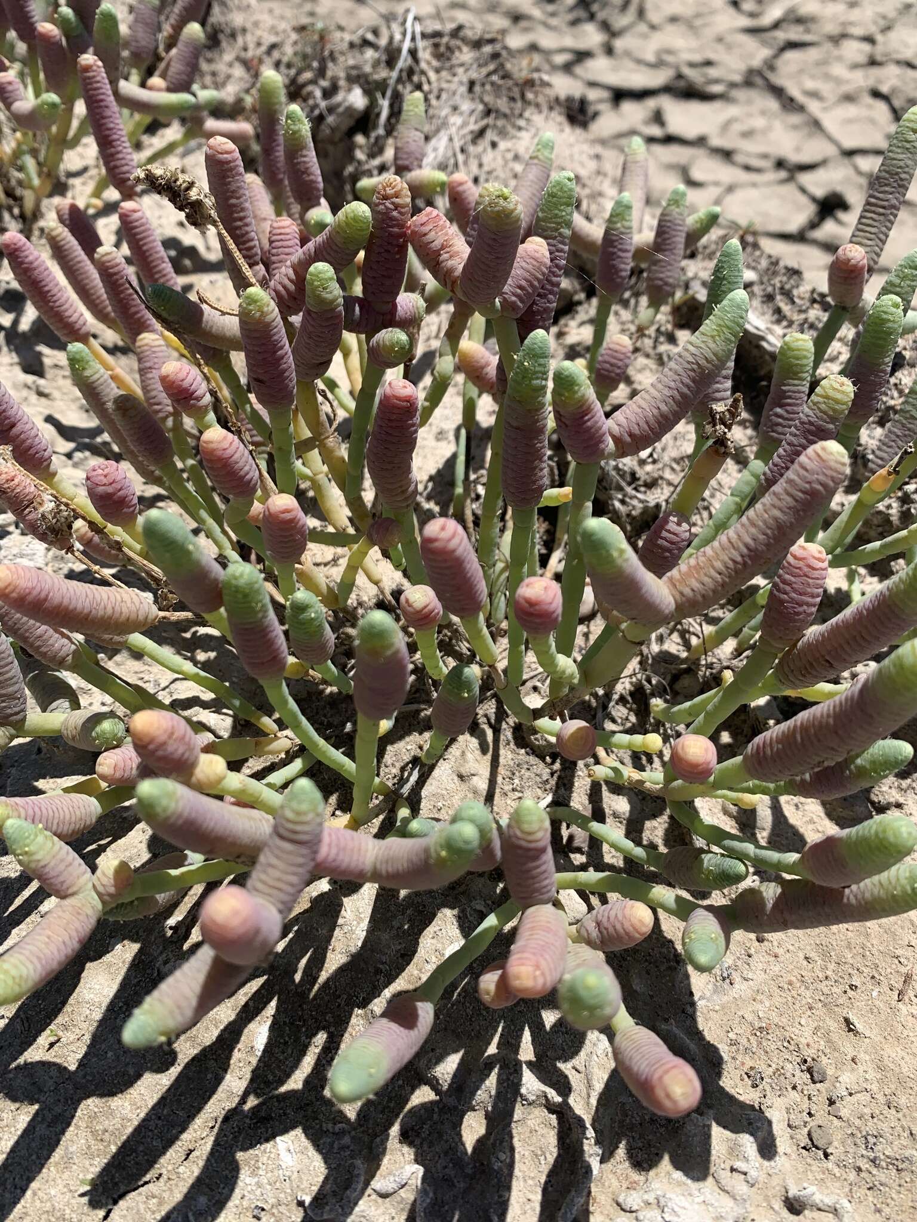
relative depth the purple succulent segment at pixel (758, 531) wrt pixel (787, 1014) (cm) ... -3.7
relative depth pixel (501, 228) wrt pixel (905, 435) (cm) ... -4.7
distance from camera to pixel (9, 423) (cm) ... 20.3
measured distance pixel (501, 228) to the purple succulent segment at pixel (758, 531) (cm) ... 5.5
